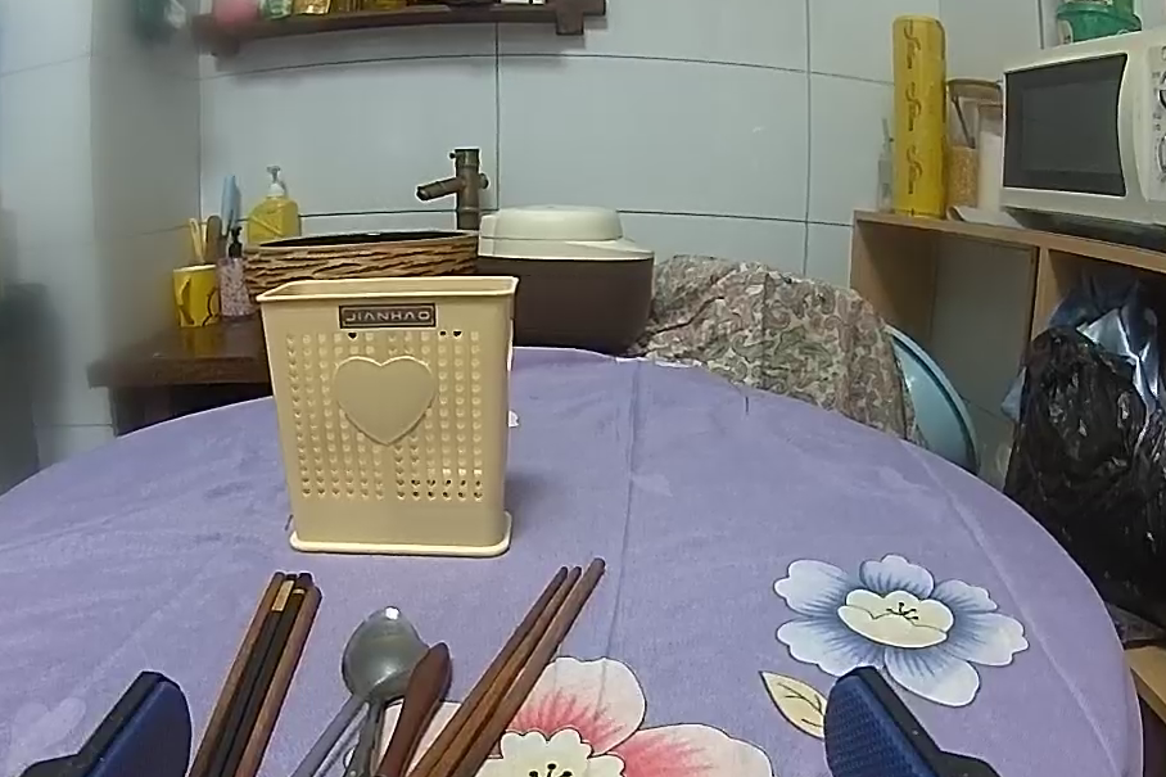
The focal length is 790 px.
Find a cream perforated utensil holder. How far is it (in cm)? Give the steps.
Position in the image: (392, 373)
Opposite edges: (276, 411), (507, 417)
Apparent size = √((507 - 276)² + (417 - 411)²) = 231 px
Real size ≈ 13.2 cm
Distance = focal length × real size / apparent size = 790 × 13.2 / 231 = 45.1 cm
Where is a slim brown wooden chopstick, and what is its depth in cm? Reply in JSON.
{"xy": [506, 703], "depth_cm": 32.3}
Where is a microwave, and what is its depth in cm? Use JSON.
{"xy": [1098, 117], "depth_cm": 72.6}
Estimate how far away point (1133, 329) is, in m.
0.66
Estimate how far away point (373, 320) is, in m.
0.41
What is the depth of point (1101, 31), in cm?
75.4
